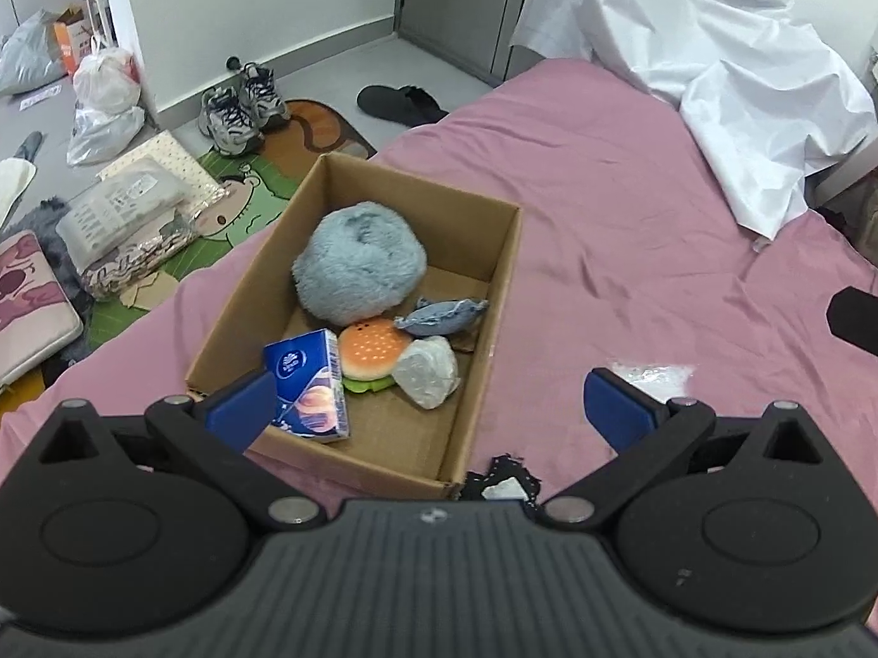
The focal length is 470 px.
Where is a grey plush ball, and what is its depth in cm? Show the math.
Position in the image: (361, 264)
Endpoints: (297, 294), (412, 233)
Size in pixels = sqrt((412 - 297)**2 + (294 - 233)**2) = 130 px
Actual size ~ 9.2 cm
Depth = focal length * actual size / size in pixels = 470 * 9.2 / 130 = 33.3 cm
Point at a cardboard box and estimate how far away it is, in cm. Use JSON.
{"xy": [400, 450], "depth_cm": 29.9}
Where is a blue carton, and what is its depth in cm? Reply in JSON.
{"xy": [302, 364], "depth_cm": 29.5}
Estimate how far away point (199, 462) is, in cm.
6.8
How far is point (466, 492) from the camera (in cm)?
28.2
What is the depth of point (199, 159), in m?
1.09
